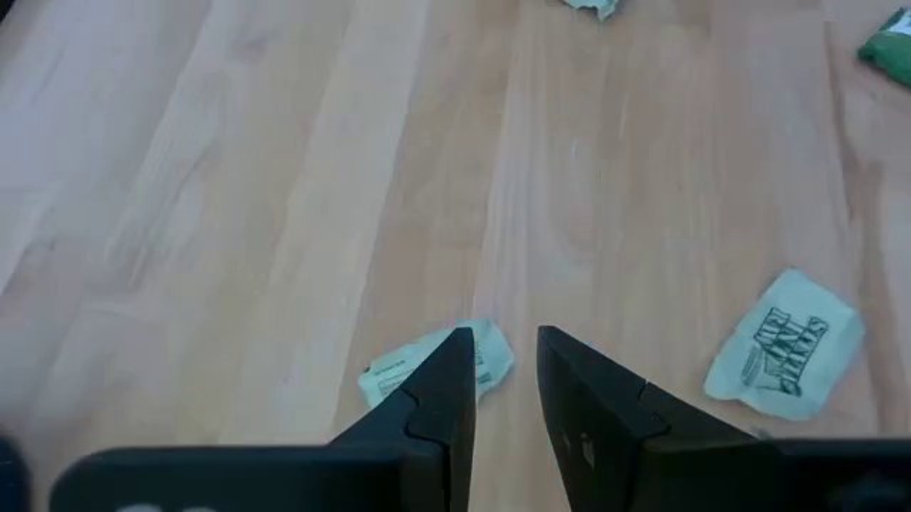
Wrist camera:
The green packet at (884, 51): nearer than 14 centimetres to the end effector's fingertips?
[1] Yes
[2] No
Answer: [2] No
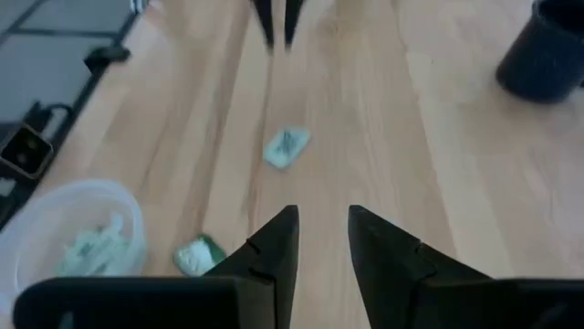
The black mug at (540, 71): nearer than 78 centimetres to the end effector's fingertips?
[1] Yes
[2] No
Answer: [1] Yes
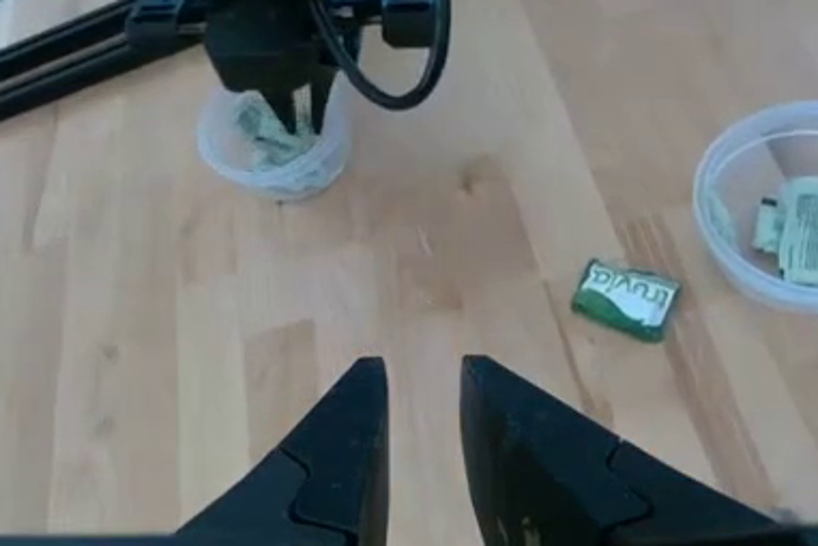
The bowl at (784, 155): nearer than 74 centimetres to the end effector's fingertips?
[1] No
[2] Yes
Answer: [2] Yes
